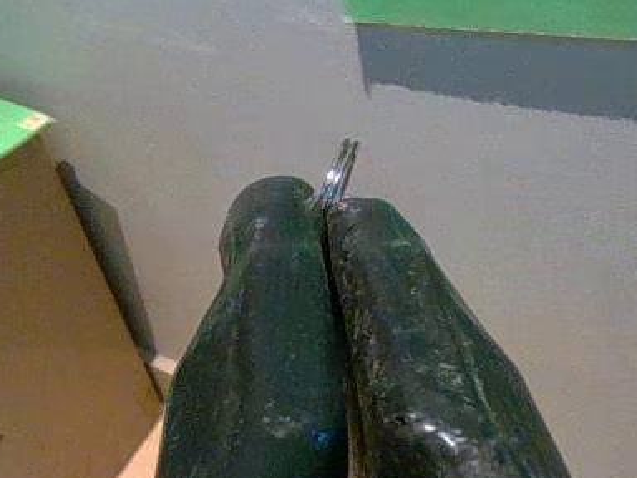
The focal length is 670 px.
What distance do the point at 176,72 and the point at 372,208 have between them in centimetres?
47.1

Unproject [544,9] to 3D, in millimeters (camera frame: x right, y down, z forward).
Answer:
(110, -112, 325)

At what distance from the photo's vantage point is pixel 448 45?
38.0 centimetres

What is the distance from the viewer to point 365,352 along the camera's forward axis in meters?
0.067

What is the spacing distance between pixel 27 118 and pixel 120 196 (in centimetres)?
14.0

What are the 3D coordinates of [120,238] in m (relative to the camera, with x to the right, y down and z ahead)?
(-0.232, -0.001, 0.769)

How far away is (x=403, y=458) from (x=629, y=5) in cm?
30.5

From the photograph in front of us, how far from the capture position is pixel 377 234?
0.262ft

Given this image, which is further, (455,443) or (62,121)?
(62,121)

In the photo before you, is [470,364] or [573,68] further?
[573,68]

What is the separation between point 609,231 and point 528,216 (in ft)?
0.154

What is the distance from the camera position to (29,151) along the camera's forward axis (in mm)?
610

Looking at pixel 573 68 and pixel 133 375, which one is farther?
pixel 133 375

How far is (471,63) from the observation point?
38.0cm

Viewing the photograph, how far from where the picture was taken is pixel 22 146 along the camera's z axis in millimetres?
594

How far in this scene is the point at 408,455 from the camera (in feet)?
0.195

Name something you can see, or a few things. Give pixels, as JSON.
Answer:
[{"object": "thin silver key ring", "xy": [335, 170]}]

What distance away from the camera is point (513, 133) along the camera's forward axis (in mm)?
398
